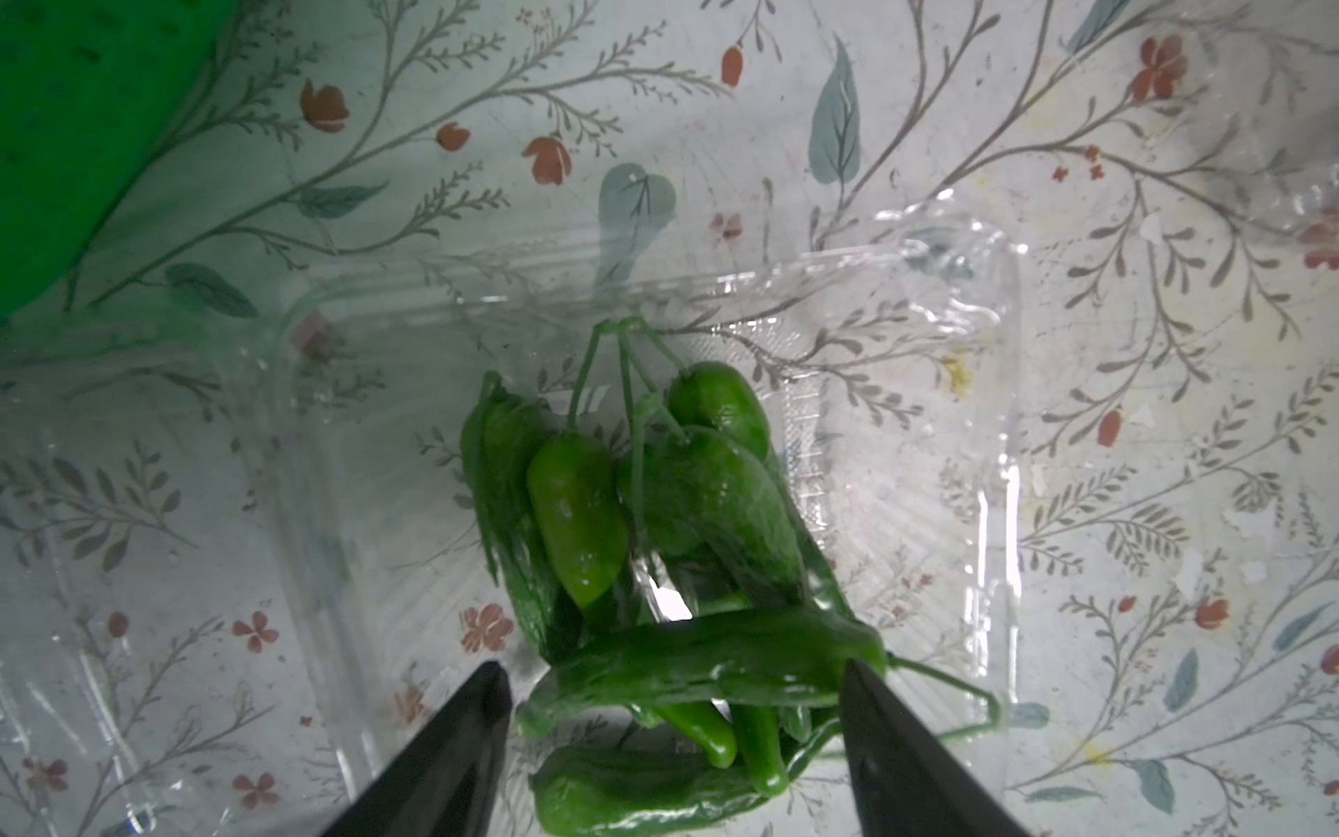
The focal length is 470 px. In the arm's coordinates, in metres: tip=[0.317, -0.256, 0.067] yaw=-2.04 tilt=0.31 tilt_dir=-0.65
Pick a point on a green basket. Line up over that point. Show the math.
Green basket: at (123, 65)
Going straight down, the gripper lands at: (666, 656)
Error right in the image ≈ -0.122 m
Error up in the image ≈ 0.123 m
Image right, in the arm's axes = (cos(yaw), sin(yaw)) = (cos(-2.04), sin(-2.04)) = (-0.452, -0.892)
Image up, in the arm's axes = (-sin(yaw), cos(yaw)) = (0.892, -0.452)
Move = error right × image right + error up × image up = -0.122 × (-0.452, -0.892) + 0.123 × (0.892, -0.452) = (0.165, 0.053) m
Goal = tip + move = (0.317, -0.256) + (0.165, 0.053) = (0.482, -0.203) m
Distance to move = √(0.165² + 0.053²) = 0.173 m
Lined up before moving (within 0.02 m)? 0.173 ≥ 0.02, so no
